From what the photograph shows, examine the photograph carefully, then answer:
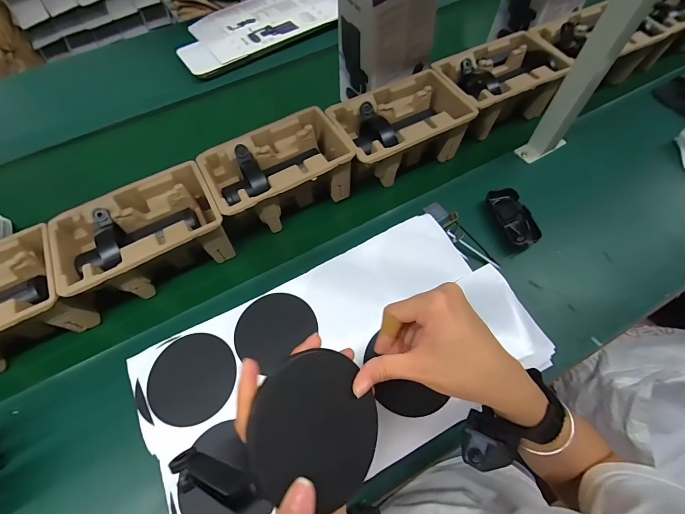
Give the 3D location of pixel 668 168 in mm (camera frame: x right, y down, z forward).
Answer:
(619, -168, 628)

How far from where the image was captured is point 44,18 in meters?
1.673

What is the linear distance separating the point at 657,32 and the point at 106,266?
40.20 inches

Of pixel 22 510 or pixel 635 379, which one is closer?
pixel 22 510

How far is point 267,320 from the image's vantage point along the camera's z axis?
393 mm

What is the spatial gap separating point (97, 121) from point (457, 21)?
1.362m

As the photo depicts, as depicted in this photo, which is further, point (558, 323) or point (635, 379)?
point (635, 379)

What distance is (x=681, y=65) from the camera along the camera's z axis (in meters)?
0.724

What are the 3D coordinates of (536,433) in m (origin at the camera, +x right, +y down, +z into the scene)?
(0.161, 0.146, 0.275)

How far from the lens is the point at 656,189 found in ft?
2.190

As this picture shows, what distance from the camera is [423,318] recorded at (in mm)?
244

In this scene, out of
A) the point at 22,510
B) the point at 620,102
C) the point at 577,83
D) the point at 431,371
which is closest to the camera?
the point at 431,371

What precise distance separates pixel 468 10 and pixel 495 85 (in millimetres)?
970

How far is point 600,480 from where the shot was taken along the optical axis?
0.291 metres

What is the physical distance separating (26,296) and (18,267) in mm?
49

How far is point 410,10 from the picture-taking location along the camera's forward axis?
536mm

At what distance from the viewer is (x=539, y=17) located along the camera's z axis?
0.664m

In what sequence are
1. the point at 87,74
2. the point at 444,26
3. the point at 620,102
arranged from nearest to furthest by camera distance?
the point at 620,102 < the point at 87,74 < the point at 444,26

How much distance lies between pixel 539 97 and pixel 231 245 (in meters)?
0.643

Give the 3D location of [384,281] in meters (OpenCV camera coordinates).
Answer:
(0.052, 0.031, 0.410)

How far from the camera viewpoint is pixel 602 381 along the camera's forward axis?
1.868 ft

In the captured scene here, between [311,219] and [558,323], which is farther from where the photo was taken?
[311,219]

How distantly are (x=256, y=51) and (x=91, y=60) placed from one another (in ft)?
1.565
